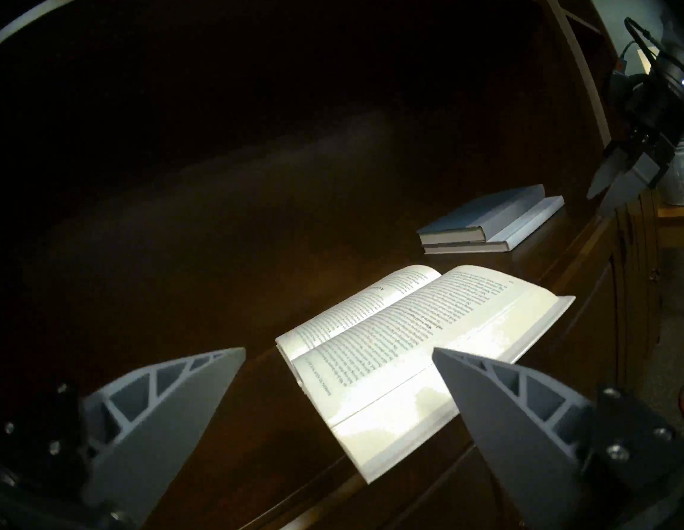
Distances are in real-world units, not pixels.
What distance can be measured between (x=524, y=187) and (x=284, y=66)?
0.53 m

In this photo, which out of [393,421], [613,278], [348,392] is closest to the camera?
[393,421]

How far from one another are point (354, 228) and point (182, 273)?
0.30 meters

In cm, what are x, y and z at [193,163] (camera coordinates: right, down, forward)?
(-22.1, -15.3, 41.3)

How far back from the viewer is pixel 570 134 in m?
0.47

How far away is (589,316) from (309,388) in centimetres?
42.4

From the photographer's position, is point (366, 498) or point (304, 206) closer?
point (366, 498)

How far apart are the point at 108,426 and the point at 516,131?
73.4cm

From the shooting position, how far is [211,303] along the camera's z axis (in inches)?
16.80

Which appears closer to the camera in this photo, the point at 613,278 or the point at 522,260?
the point at 522,260

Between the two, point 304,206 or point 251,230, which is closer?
point 251,230

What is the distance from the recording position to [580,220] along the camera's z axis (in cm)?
44.6

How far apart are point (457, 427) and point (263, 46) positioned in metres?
0.46

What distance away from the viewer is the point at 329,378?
228 mm

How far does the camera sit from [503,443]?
0.07m

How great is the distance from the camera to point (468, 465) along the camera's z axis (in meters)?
0.25

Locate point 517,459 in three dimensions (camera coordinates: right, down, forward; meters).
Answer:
(0.044, 0.048, 0.063)

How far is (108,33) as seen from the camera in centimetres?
17.6

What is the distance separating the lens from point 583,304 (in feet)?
1.21

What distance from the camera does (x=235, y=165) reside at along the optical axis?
44.2 cm

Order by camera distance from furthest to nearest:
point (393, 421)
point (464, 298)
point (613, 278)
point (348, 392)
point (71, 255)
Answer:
point (613, 278), point (71, 255), point (464, 298), point (348, 392), point (393, 421)

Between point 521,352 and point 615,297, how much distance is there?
43.5cm

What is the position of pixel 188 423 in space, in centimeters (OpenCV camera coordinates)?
(-4.3, 4.5, 7.5)
